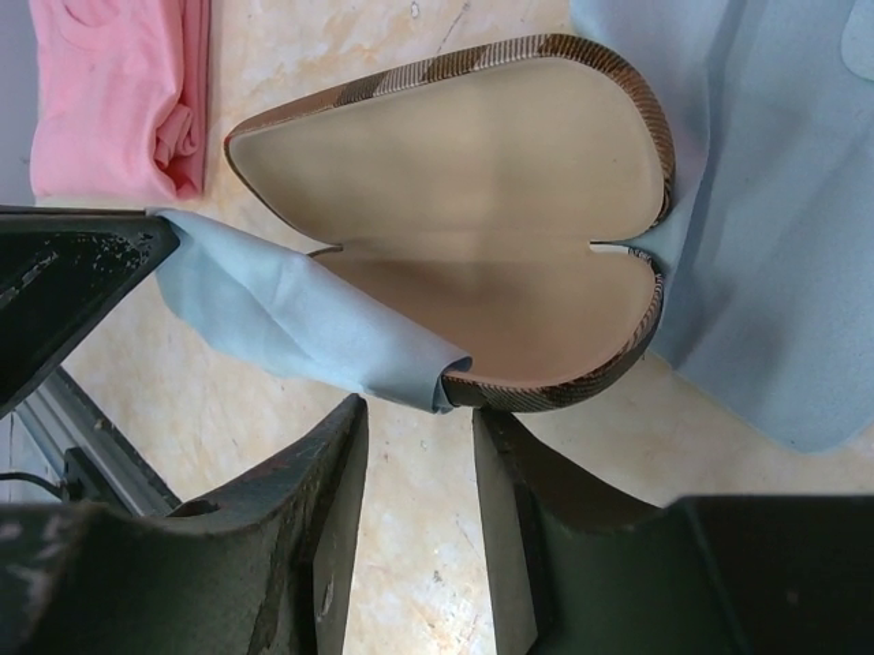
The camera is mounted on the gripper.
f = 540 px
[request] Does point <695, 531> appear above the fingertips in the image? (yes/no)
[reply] no
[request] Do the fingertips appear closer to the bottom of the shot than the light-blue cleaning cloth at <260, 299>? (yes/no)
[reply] yes
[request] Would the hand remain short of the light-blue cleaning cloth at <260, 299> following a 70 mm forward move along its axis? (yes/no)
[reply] no
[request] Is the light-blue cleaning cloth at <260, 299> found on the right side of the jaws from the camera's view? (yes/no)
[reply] no
